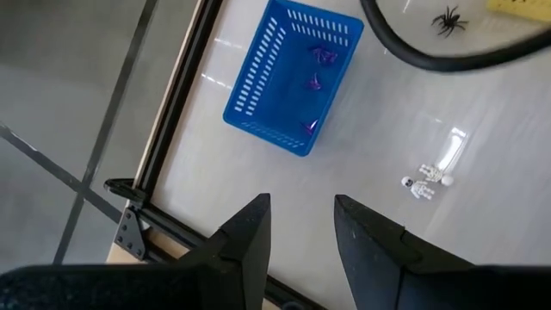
more remote of the spot at x=452, y=80 and the spot at x=414, y=249: the spot at x=452, y=80
the spot at x=349, y=194 minus the spot at x=112, y=284 depth: 30.2 cm
depth to the spot at x=279, y=36: 35.0 cm
camera-to-spot at x=281, y=192 distance: 36.6 cm
true distance the spot at x=452, y=80 to the spot at x=281, y=192: 23.5 cm
range to the spot at x=449, y=288: 4.5 cm
